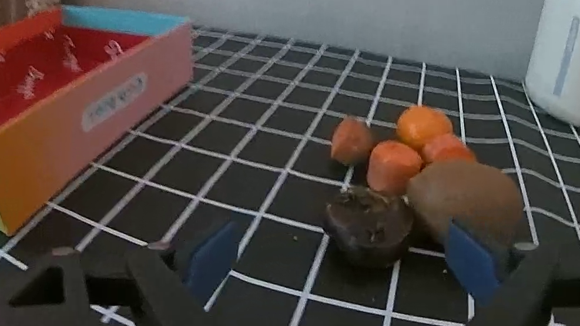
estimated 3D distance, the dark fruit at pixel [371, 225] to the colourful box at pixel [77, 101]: 18 centimeters
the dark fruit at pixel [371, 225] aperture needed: 4 centimeters
